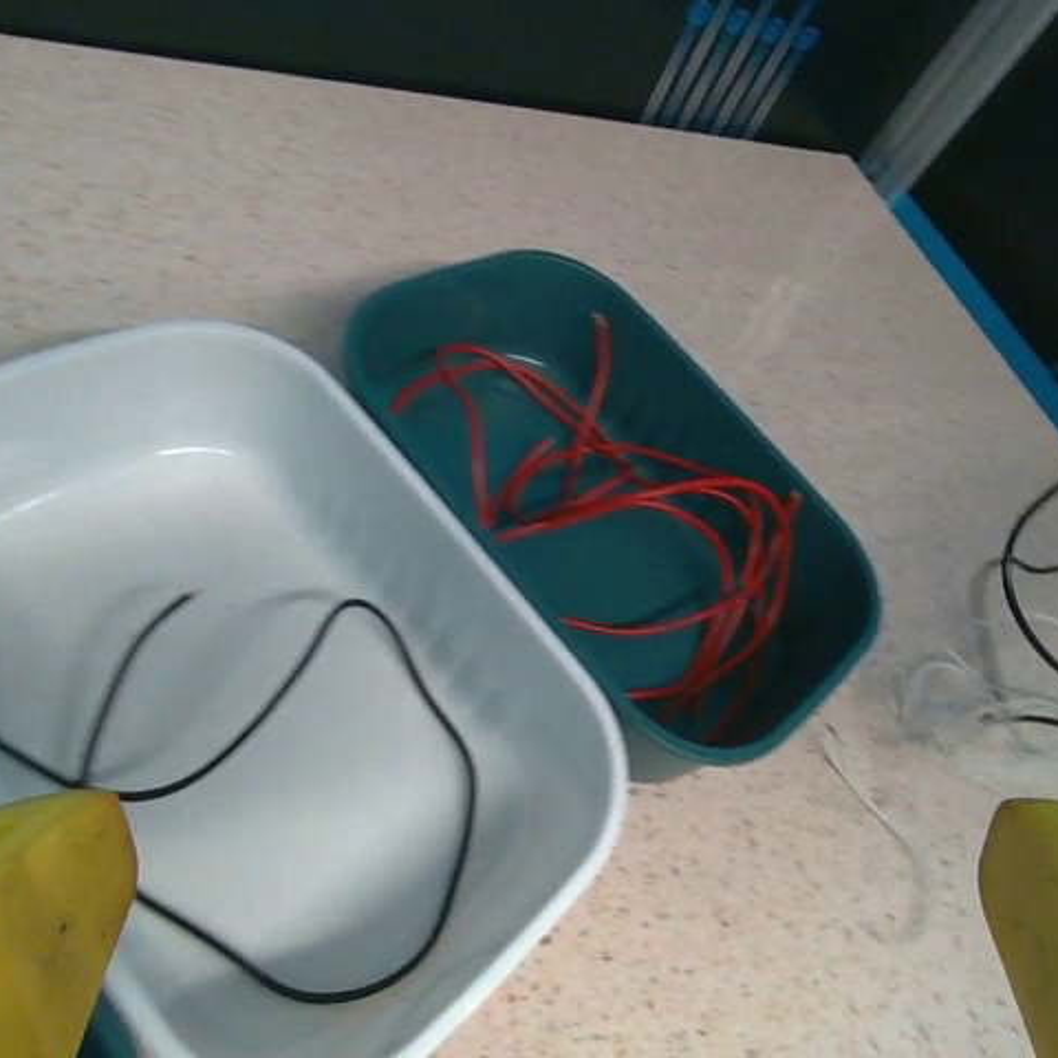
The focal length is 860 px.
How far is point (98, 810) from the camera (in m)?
0.088
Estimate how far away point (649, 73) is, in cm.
64.1
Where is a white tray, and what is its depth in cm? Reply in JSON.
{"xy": [585, 761], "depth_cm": 29.4}
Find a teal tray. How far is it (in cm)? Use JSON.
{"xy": [851, 576], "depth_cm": 38.6}
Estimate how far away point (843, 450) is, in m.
0.536
